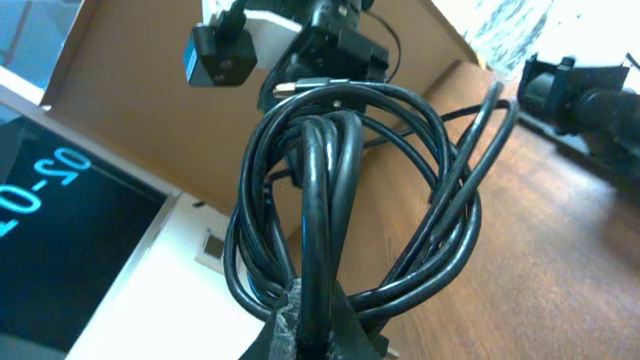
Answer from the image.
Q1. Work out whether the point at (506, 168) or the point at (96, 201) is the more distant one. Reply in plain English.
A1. Farther: the point at (96, 201)

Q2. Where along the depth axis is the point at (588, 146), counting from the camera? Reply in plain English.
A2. Somewhere near 39.3 cm.

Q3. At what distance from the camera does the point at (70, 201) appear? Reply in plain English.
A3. Roughly 78.2 cm from the viewpoint.

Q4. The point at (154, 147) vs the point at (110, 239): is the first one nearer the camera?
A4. No

